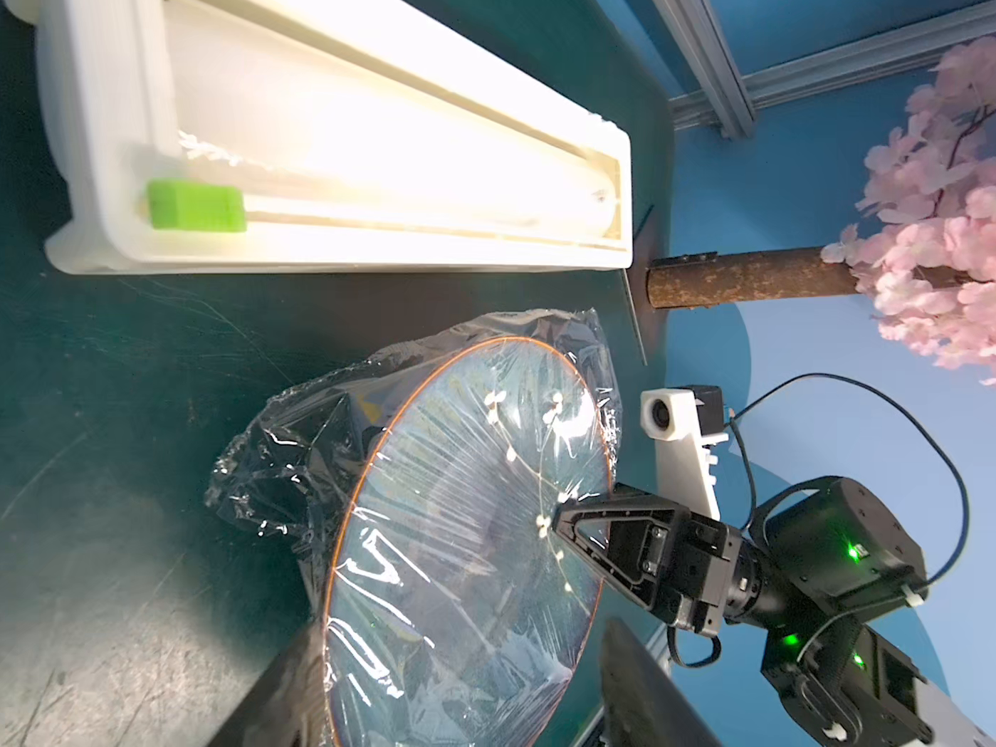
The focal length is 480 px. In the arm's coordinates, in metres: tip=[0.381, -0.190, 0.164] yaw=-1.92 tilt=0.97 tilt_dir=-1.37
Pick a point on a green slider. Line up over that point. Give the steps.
Green slider: pixel (194, 206)
Where the gripper would land: (169, 469)
Error right in the picture ~ -0.022 m (measured parallel to the ground, though from here the point appears right of the landing spot)
Error up in the picture ~ 0.081 m
Picture right, in the arm's axes = (cos(yaw), sin(yaw)) = (cos(-1.92), sin(-1.92)) = (-0.342, -0.940)
Picture up, in the arm's axes = (-sin(yaw), cos(yaw)) = (0.940, -0.342)
Move = error right * picture right + error up * picture up = -0.022 * (-0.342, -0.940) + 0.081 * (0.940, -0.342) = (0.084, -0.007) m
Goal = tip + move = (0.381, -0.190) + (0.084, -0.007) = (0.465, -0.197) m
Length of the move = sqrt(0.084**2 + (-0.007)**2) = 0.084 m
Lined up before the move (within 0.02 m)? 0.084 >= 0.02, so no
